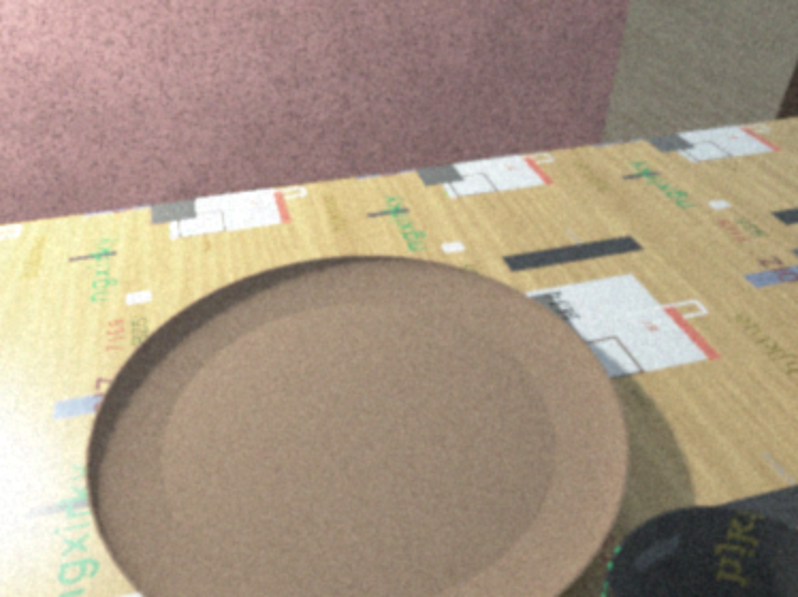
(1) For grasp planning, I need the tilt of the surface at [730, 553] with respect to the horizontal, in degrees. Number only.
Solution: 61
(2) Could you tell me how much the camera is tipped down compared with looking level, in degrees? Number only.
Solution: 38
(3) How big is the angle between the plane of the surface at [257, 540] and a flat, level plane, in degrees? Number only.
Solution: 0
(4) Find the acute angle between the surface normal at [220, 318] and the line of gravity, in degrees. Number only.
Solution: 23
